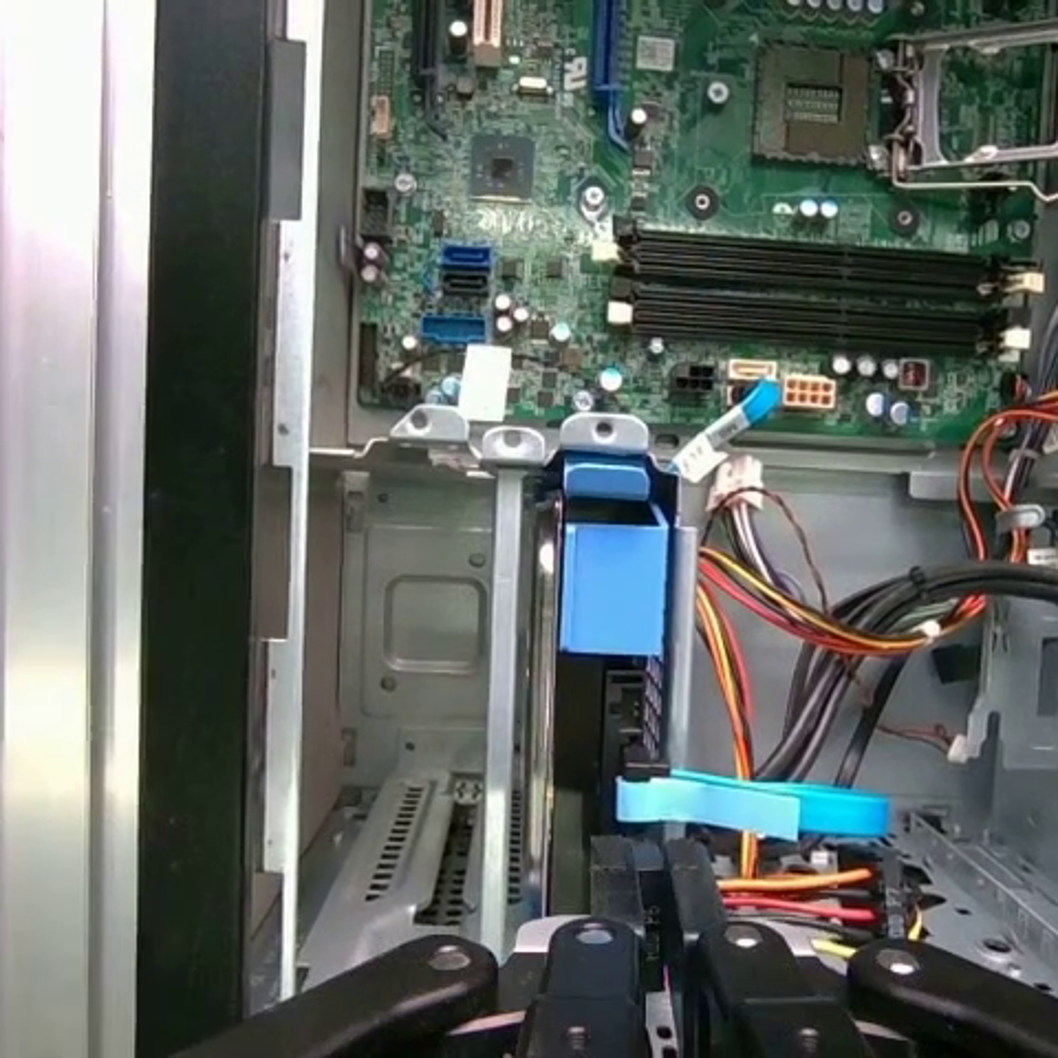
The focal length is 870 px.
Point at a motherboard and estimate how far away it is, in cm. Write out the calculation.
Pixel: (638, 199)
Edge pixels: (360, 197), (1032, 224)
Size in the image = √((1032 − 360)² + (224 − 197)²) = 673 px
Physical size ≈ 24.1 cm
Distance from the camera = focal length × physical size ÷ size in the image = 870 × 24.1 ÷ 673 = 31.2 cm
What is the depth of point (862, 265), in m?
0.311
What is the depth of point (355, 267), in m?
0.301
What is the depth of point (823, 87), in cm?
31.0
